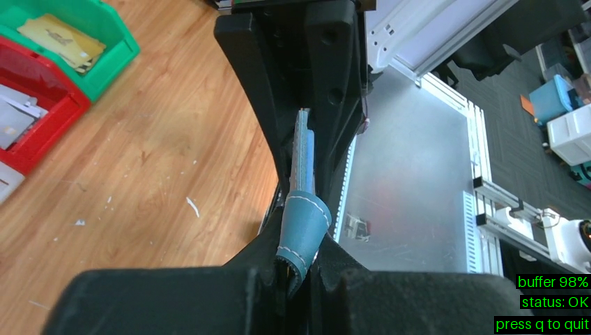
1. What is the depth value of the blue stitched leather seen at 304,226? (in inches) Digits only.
4
